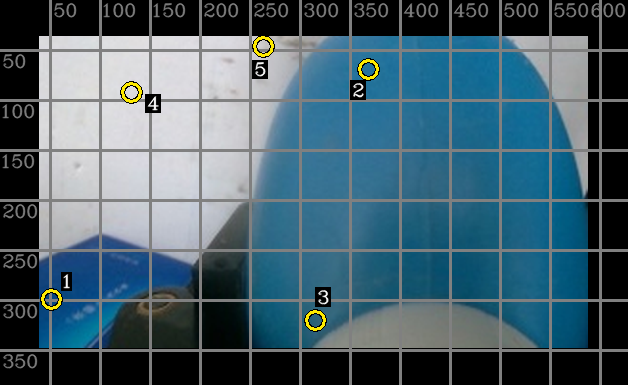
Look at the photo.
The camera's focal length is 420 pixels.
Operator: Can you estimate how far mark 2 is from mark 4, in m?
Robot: 0.328 m
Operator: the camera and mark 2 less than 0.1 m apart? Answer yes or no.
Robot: yes
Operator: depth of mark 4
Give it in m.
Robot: 0.357 m
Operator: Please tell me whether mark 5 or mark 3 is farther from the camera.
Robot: mark 5
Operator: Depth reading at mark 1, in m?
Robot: 0.303 m
